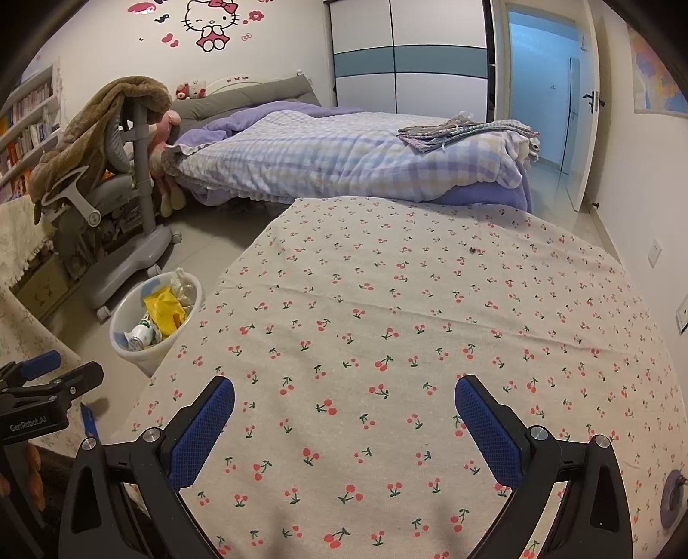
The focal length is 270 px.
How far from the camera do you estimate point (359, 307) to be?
29.2 centimetres

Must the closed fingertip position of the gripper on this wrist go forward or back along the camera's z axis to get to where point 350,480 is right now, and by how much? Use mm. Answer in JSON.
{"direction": "forward", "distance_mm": 31}

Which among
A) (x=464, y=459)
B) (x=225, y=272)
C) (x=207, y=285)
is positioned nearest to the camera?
(x=464, y=459)

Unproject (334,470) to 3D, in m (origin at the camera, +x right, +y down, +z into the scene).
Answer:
(-0.008, 0.122, 0.167)

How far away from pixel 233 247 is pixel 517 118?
12.261 ft

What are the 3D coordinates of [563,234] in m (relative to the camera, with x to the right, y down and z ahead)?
(0.411, -0.129, 0.364)

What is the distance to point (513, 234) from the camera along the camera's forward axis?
38.8cm

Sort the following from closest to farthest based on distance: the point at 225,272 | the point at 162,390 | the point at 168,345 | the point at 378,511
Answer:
the point at 378,511
the point at 162,390
the point at 168,345
the point at 225,272

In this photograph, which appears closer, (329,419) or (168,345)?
(329,419)

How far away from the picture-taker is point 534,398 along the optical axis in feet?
0.623

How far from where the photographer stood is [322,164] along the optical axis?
2.027 feet

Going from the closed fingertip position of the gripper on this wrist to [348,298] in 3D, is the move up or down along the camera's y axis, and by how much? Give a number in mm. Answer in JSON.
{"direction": "up", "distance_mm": 42}

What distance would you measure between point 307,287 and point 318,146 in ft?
1.664

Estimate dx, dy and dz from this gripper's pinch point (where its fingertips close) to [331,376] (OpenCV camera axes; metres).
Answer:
(-0.014, 0.028, 0.101)

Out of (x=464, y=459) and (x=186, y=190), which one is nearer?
(x=464, y=459)

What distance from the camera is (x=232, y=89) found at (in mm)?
1389

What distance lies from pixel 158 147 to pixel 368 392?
175.0 cm

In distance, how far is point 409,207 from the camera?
0.476 metres

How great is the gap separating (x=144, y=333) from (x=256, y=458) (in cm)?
28.9

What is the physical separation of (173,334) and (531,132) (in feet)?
2.621

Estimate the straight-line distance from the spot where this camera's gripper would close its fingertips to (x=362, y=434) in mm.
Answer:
90

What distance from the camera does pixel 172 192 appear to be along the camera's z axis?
127.7 centimetres

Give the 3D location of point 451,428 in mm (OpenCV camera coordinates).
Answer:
(84, 101, 184)

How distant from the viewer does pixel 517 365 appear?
0.218 m

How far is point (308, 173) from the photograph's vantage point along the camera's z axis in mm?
646

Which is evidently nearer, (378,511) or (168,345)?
(378,511)

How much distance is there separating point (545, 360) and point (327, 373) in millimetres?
227
